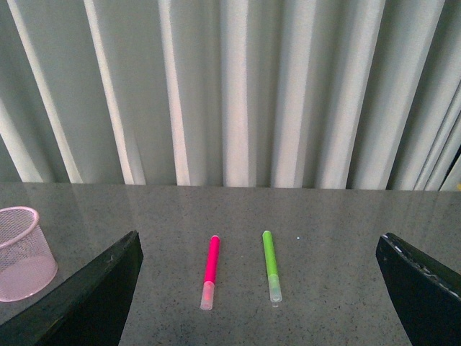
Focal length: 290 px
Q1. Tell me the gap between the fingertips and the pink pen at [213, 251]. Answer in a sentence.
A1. The pink pen at [213, 251] lies roughly 14.5 inches from the fingertips.

